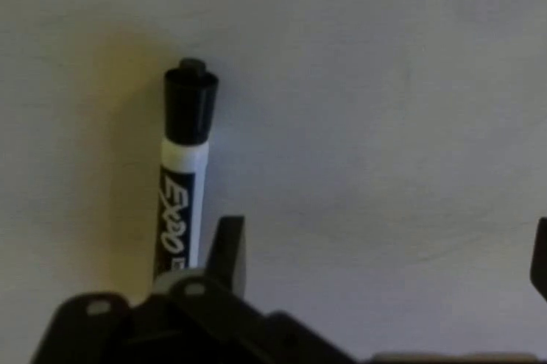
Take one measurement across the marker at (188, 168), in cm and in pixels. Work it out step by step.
True size ≈ 1.6 cm
Opposite edges: (161, 167), (205, 169)
Size in pixels = √((205 − 161)² + (169 − 167)²) = 44 px
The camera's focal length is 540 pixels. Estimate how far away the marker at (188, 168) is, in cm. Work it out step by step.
Distance from the camera = focal length × true size ÷ size in pixels = 540 × 1.6 ÷ 44 = 19.6 cm
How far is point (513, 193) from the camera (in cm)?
23.5
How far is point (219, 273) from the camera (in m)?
0.125
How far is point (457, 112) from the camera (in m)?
0.212
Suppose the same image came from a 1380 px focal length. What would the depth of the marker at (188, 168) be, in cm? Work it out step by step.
Distance from the camera = focal length × true size ÷ size in pixels = 1380 × 1.6 ÷ 44 = 50.2 cm
